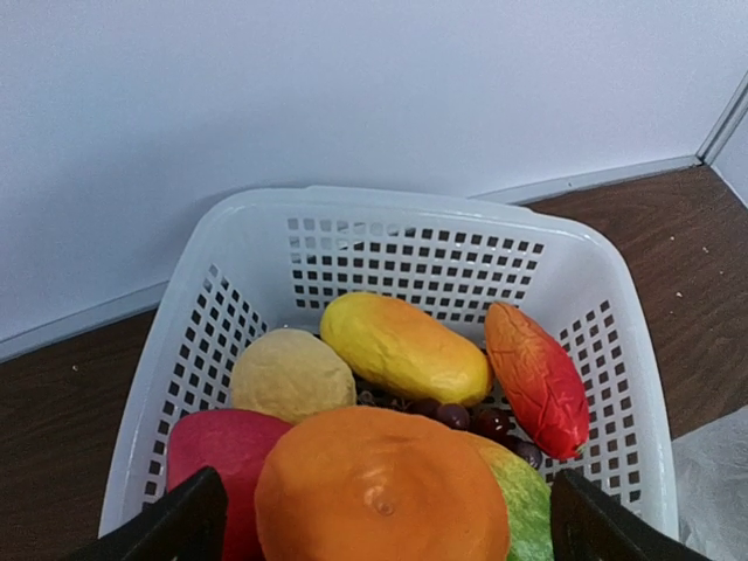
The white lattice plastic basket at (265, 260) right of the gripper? No.
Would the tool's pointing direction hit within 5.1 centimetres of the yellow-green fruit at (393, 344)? Yes.
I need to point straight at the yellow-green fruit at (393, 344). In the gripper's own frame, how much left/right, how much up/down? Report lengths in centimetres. You'd move 0.3 centimetres right and 3.5 centimetres down.
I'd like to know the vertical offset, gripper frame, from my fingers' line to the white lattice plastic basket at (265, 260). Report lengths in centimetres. A correction of 0.3 centimetres up.
